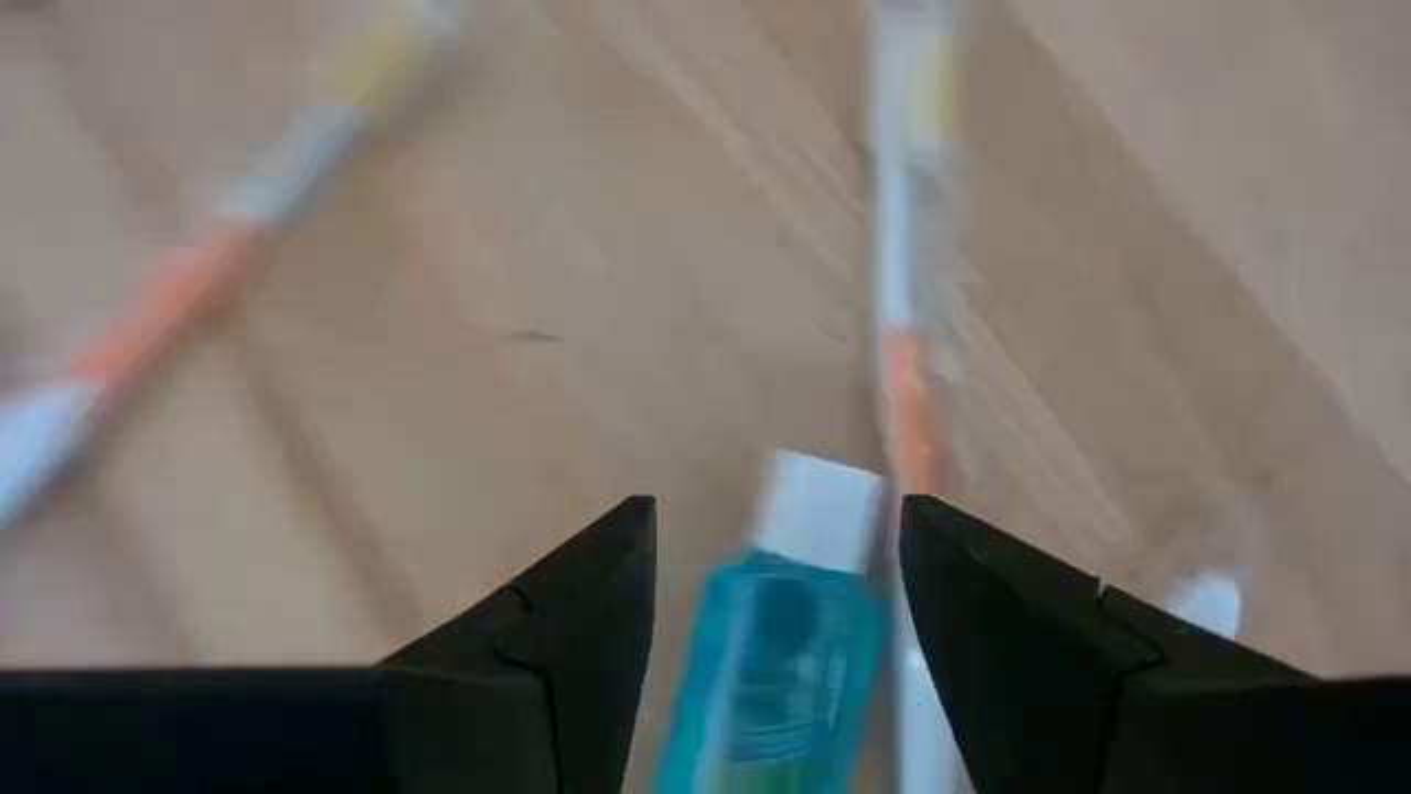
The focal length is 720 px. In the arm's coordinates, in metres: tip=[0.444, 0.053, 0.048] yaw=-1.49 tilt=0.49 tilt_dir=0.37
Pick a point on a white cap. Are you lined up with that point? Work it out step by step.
White cap: at (816, 521)
Where the gripper would land: (785, 513)
Offset right in the picture: about 0.006 m
Offset up in the picture: about -0.001 m
Picture right, in the arm's axes = (cos(yaw), sin(yaw)) = (cos(-1.49), sin(-1.49)) = (0.081, -0.997)
Picture up, in the arm's axes = (-sin(yaw), cos(yaw)) = (0.997, 0.081)
Move = offset right * picture right + offset up * picture up = 0.006 * (0.081, -0.997) + (-0.001) * (0.997, 0.081) = (-0.001, -0.006) m
New position = tip + move = (0.444, 0.053) + (-0.001, -0.006) = (0.443, 0.047) m
Distance to move = sqrt((-0.001)^2 + (-0.006)^2) = 0.006 m
Lined up (within 0.02 m)? 0.006 < 0.02, so yes
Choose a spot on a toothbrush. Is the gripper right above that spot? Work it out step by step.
Toothbrush: at (60, 409)
Where the gripper would land: (785, 513)
Offset right in the picture: about -0.170 m
Offset up in the picture: about 0.022 m
Picture right, in the arm's axes = (cos(yaw), sin(yaw)) = (cos(-1.49), sin(-1.49)) = (0.081, -0.997)
Picture up, in the arm's axes = (-sin(yaw), cos(yaw)) = (0.997, 0.081)
Move = offset right * picture right + offset up * picture up = -0.170 * (0.081, -0.997) + 0.022 * (0.997, 0.081) = (0.008, 0.171) m
New position = tip + move = (0.444, 0.053) + (0.008, 0.171) = (0.452, 0.224) m
Distance to move = sqrt(0.008^2 + 0.171^2) = 0.171 m
Lined up (within 0.02 m)? 0.171 >= 0.02, so no
